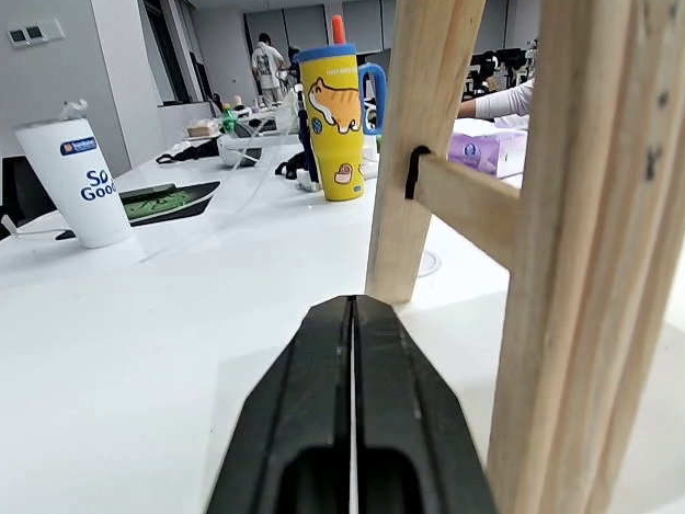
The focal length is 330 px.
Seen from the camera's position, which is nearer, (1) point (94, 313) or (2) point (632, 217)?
(2) point (632, 217)

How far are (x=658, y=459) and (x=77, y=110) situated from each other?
2.078 feet

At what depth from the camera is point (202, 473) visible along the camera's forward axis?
0.503 ft

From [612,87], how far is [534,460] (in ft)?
0.312

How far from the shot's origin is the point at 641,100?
6.8 cm

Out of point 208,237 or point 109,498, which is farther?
point 208,237

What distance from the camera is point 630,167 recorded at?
71mm

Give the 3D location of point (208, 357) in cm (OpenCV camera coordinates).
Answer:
(-9.5, 7.2, 23.2)

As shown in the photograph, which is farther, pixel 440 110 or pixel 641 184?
pixel 440 110

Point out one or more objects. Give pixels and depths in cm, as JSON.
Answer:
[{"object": "thin wooden crossbar", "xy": [471, 210], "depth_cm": 12.6}]

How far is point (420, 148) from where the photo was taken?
7.12 inches

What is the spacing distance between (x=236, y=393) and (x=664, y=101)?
21.7 centimetres

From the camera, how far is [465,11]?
0.516 ft

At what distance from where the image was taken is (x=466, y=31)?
0.163 metres

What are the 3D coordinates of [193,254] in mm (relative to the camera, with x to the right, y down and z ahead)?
(-185, -2, 417)

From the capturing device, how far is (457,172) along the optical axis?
0.455 feet

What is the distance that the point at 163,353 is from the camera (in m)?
0.243

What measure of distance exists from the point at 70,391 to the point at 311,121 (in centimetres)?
43.7
